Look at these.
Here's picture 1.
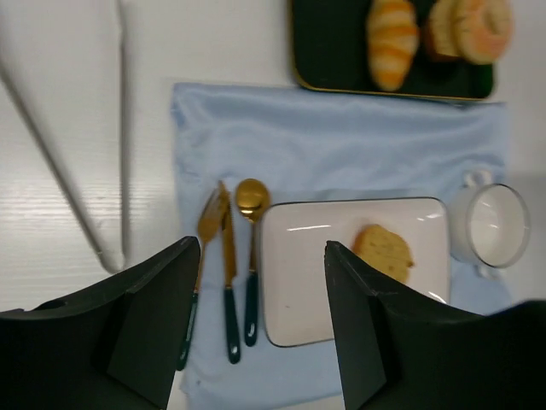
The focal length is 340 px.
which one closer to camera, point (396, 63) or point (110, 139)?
point (110, 139)
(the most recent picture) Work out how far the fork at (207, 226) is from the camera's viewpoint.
approx. 34.7 centimetres
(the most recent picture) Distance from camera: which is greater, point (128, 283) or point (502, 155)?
point (502, 155)
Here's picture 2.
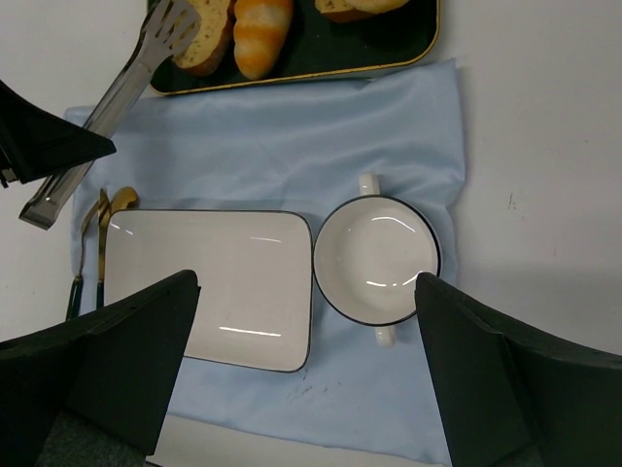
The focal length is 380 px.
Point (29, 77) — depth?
approx. 51.0 centimetres
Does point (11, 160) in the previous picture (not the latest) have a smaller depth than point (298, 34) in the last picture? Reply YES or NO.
YES
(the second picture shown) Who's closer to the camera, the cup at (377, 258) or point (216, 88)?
the cup at (377, 258)
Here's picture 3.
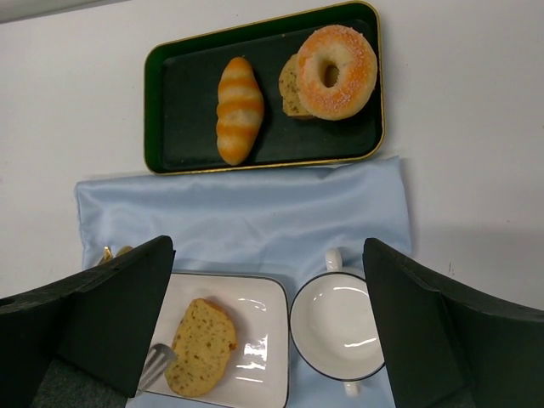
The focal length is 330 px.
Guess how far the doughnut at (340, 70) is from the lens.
approx. 33.4 centimetres
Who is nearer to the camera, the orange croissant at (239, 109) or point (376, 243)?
point (376, 243)
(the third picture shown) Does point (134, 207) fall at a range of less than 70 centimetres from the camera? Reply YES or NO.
YES
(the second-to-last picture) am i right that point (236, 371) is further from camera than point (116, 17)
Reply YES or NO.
NO
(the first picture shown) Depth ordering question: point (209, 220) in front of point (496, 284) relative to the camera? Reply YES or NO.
YES
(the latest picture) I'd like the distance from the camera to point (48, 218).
approx. 53.2 centimetres
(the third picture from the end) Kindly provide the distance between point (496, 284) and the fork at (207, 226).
approx. 42.4 centimetres
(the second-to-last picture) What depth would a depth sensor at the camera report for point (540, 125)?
approx. 31.7 centimetres
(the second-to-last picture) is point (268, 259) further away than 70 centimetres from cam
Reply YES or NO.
NO
